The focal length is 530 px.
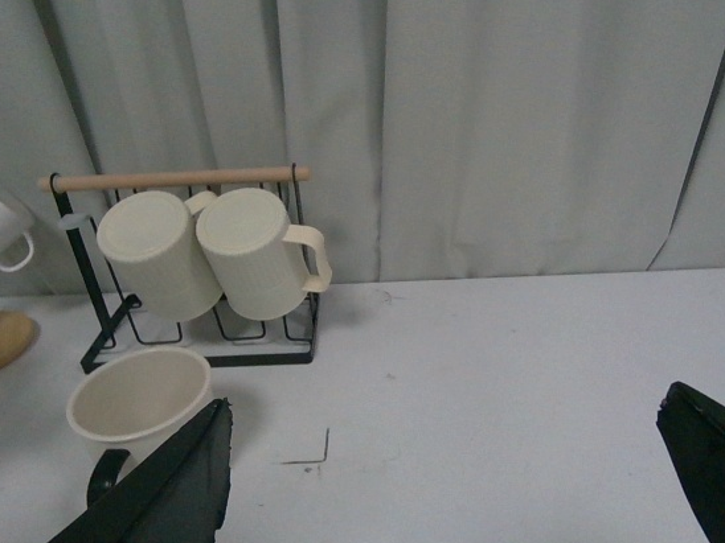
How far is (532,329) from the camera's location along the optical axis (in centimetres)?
54.3

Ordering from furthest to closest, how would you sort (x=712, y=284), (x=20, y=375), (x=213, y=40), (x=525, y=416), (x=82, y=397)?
(x=712, y=284) > (x=20, y=375) > (x=213, y=40) > (x=525, y=416) > (x=82, y=397)

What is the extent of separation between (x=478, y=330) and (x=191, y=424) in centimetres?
48.1

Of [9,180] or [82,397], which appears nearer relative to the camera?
[82,397]

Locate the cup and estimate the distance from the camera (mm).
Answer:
(138,394), 409 mm

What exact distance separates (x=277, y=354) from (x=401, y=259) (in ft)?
0.63

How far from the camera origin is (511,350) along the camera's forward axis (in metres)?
0.52

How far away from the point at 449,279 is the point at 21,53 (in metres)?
0.48

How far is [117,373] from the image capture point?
393mm

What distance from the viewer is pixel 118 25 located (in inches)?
18.33

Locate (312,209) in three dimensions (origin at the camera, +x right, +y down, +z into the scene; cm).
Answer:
(-5.3, -6.7, 57.3)

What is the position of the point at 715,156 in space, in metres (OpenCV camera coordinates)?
(0.358, -0.117, 0.521)

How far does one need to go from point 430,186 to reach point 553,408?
0.25 m

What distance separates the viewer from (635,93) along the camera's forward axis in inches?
19.32

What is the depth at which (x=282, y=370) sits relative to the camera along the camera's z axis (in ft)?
1.67

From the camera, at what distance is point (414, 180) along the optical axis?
54.8 cm

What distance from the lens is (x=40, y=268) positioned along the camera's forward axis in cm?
63.2

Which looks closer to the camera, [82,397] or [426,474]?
[82,397]
